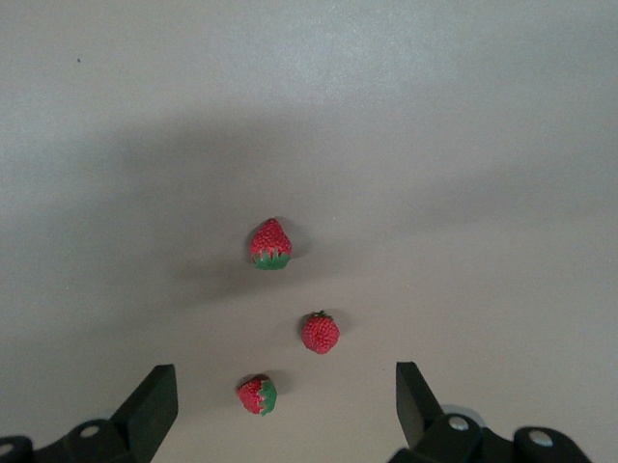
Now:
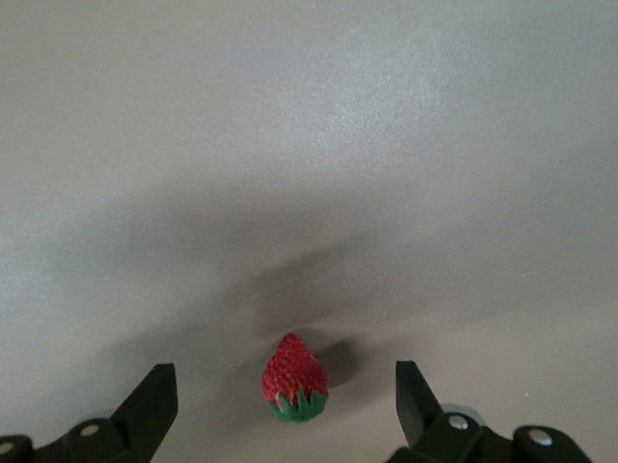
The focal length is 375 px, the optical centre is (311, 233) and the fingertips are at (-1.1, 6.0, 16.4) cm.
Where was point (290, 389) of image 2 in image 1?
[270, 247]
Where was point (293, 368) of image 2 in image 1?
[272, 237]
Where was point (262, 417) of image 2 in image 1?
[245, 276]
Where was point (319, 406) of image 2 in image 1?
[284, 261]
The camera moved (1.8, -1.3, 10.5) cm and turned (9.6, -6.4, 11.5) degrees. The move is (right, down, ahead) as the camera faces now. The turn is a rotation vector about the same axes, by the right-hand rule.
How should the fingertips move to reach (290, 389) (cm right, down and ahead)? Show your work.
Match in image 1: (270, 247)
Lens distortion: small
Without the rotation = (270, 247) rotated by (-9.6, 6.4, -11.5) degrees = (321, 314)
Parallax in y = 314 - 389 = -75 px
Pixels from centre = 314 - 233 = 81 px
Depth = (focal length * move down - pixels from centre * move ahead) / parallax = (375 * (-1.3) - 81 * 10.5) / (-75) = (-487.5 - 850.5) / (-75) = -1338 / (-75) = 17.8 cm
Right of the camera = (x - centre x) * depth / focal length = (290 - 311) * 17.8 / 375 = -1.0 cm
Down from the camera = (y - centre y) * depth / focal length = (389 - 233) * 17.8 / 375 = 7.4 cm
Offset = (right, down, depth) - fingertips = (-1.0, 7.4, 17.8) - (-1.1, 6.0, 16.4) = (0.1, 1.4, 1.4) cm
Between the fingers? maybe
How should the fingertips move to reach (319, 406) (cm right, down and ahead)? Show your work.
Match in image 1: (284, 261)
Lens distortion: small
Without the rotation = (284, 261) rotated by (-9.6, 6.4, -11.5) degrees = (338, 326)
Parallax in y = 326 - 406 = -80 px
Pixels from centre = 326 - 233 = 93 px
Depth = (focal length * move down - pixels from centre * move ahead) / parallax = (375 * (-1.3) - 93 * 10.5) / (-80) = (-487.5 - 976.5) / (-80) = -1464 / (-80) = 18.3 cm
Right of the camera = (x - centre x) * depth / focal length = (319 - 311) * 18.3 / 375 = 0.4 cm
Down from the camera = (y - centre y) * depth / focal length = (406 - 233) * 18.3 / 375 = 8.4 cm
Offset = (right, down, depth) - fingertips = (0.4, 8.4, 18.3) - (-1.1, 6.0, 16.4) = (1.5, 2.4, 1.9) cm
Between the fingers? no
